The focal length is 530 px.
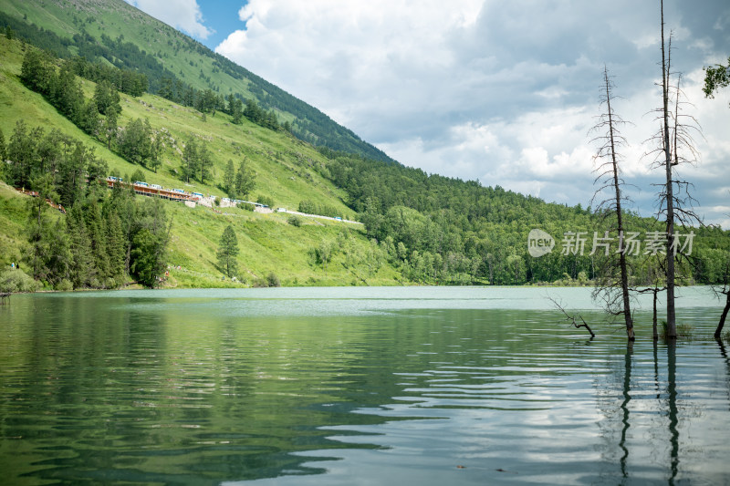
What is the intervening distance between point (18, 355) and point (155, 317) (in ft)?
88.0

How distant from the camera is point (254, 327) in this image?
144 feet

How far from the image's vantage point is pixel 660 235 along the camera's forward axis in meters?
39.6

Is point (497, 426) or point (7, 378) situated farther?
point (7, 378)

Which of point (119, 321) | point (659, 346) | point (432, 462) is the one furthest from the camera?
point (119, 321)

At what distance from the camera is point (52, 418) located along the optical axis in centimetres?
1364

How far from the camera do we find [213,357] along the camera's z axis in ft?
86.9

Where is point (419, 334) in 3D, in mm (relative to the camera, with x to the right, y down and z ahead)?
(4045, 6798, 39406)

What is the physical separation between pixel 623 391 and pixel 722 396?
287cm

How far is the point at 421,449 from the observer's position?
1109cm

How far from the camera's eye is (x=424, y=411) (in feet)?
48.5

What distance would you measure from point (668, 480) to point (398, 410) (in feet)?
23.7

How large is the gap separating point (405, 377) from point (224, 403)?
7.85 meters

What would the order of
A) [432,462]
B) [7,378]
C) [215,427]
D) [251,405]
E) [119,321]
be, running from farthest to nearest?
[119,321] → [7,378] → [251,405] → [215,427] → [432,462]

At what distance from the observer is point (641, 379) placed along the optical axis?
20281 mm

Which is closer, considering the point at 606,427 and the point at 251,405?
the point at 606,427

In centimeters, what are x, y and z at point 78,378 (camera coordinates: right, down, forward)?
(-1077, 512, 1991)

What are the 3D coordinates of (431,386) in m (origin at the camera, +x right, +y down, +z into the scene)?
(2.37, 5.13, 18.95)

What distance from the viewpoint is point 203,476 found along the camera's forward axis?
9.45 meters

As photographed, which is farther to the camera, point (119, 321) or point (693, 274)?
point (119, 321)

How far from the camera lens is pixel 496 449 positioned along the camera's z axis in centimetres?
1109

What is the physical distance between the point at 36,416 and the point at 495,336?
29.7 metres

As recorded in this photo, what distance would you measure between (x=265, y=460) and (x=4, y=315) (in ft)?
175
